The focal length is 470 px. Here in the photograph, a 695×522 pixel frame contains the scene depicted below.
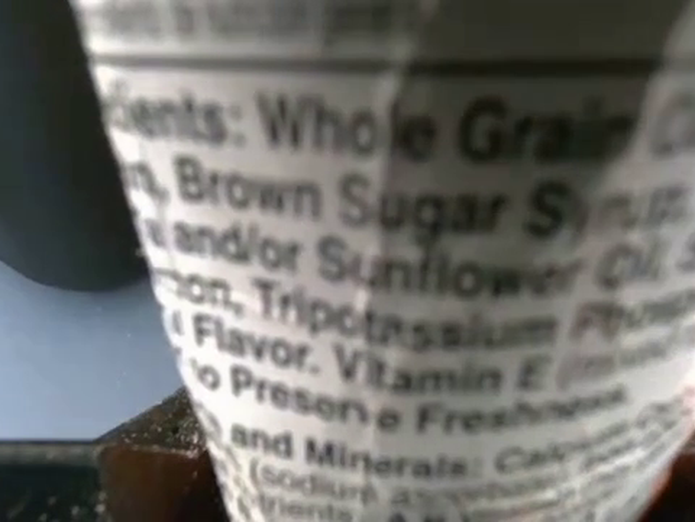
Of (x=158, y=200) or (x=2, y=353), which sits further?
(x=2, y=353)

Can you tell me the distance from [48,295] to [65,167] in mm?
78

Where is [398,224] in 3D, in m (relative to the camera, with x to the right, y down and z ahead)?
(0.004, -0.003, 0.040)

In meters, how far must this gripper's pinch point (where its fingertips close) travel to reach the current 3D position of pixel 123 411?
0.127

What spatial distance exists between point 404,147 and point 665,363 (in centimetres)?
3.4

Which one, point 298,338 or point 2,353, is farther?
point 2,353

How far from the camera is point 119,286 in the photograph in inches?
8.85

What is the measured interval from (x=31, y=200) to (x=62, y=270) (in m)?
0.041

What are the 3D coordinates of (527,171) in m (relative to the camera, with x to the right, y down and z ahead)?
(0.014, -0.007, 0.038)

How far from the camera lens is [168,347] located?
20.5 cm

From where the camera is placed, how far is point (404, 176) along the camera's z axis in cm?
3.8

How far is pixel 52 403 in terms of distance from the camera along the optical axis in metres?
0.180

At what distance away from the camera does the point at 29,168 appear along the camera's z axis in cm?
16.9

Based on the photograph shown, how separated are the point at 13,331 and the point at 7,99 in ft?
0.352

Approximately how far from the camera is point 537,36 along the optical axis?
3.5 centimetres

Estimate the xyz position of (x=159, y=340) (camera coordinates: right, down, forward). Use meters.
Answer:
(-0.086, 0.036, 0.207)

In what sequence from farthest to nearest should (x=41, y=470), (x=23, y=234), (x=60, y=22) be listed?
(x=23, y=234)
(x=60, y=22)
(x=41, y=470)

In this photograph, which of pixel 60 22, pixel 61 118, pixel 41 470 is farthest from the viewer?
pixel 61 118

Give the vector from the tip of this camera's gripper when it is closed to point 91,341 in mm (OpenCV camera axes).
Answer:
(-120, 17, 93)

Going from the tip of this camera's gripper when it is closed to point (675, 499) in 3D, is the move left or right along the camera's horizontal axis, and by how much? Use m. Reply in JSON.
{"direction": "right", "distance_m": 0.029}

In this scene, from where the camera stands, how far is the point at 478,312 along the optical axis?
0.042m

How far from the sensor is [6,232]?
19.2 cm

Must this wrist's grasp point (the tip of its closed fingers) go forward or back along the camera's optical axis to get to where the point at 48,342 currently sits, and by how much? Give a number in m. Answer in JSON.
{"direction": "forward", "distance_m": 0.090}

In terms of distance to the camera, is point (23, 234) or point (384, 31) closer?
point (384, 31)

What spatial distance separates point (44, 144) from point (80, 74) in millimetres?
32

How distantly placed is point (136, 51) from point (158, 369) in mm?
182

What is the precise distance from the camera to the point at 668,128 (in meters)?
0.037
